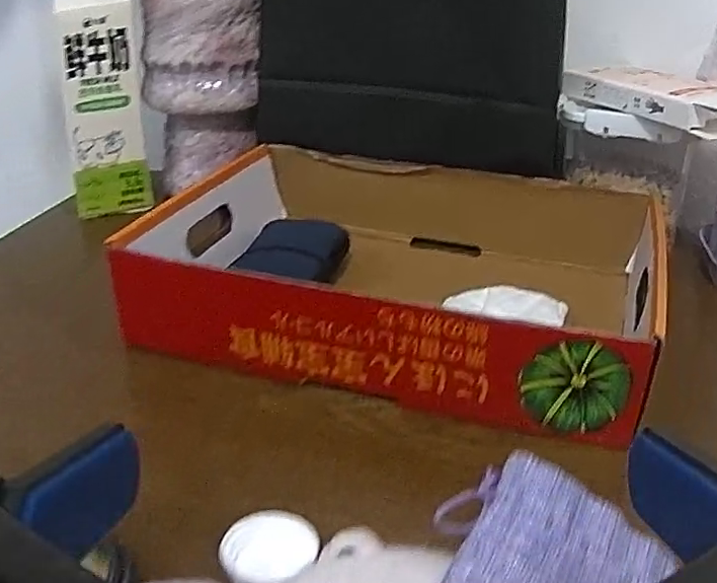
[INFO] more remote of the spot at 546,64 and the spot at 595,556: the spot at 546,64
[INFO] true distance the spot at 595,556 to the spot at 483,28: 42 cm
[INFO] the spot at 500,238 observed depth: 59 cm
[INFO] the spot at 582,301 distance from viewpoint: 53 cm
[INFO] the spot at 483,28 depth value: 54 cm
